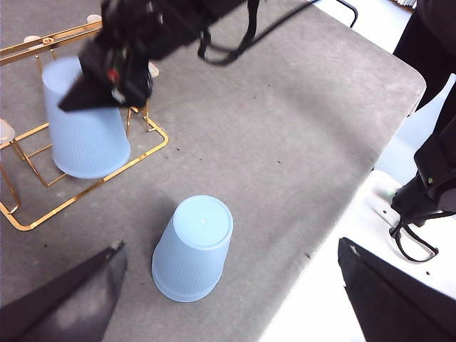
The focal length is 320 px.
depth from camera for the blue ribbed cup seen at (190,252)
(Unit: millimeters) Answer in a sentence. The camera sees the blue ribbed cup seen at (190,252) at a depth of 284 mm.
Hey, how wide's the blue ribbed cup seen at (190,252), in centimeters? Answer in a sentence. A grasp on the blue ribbed cup seen at (190,252) requires a jaw opening of about 6.9 cm.
